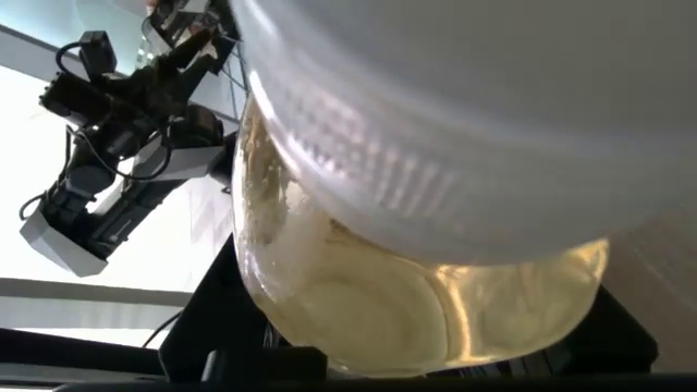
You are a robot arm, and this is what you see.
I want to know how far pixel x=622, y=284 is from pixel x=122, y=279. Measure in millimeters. Best guess: 2049 mm.
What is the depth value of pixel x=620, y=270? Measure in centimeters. The camera is 34.8 cm from pixel x=620, y=270.
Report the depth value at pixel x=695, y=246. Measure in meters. I'd estimate 0.308 m.
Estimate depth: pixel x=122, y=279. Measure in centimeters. 178.9 cm or so.
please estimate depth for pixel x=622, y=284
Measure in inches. 13.5 in, roughly.
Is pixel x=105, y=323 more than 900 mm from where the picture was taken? Yes
